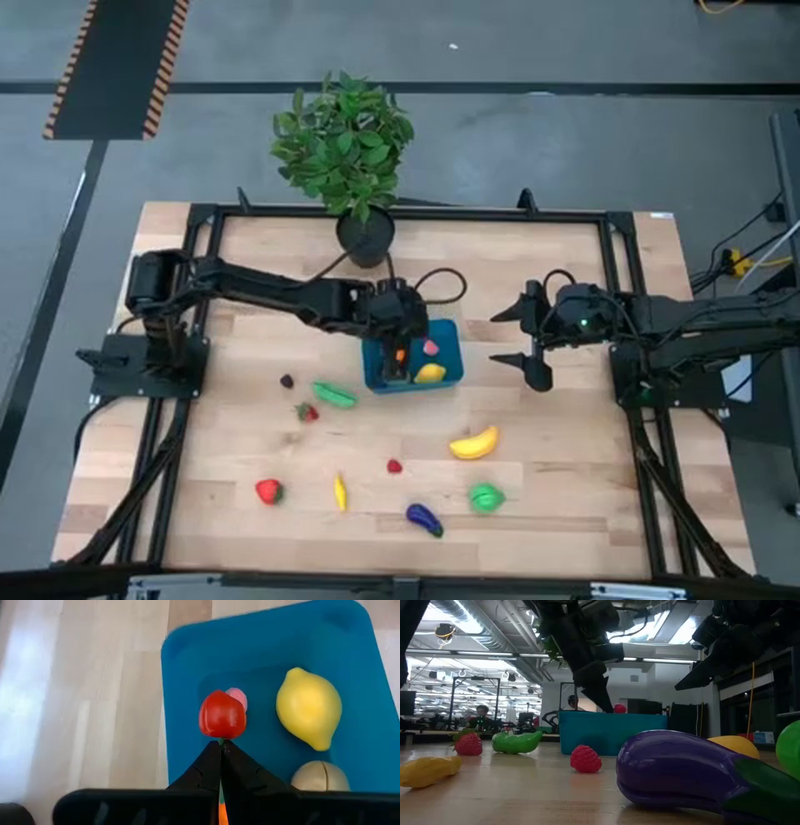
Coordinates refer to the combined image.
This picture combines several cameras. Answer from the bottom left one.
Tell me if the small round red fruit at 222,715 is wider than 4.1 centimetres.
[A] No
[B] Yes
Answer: A
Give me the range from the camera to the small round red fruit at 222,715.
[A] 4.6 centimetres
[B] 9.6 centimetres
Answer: B
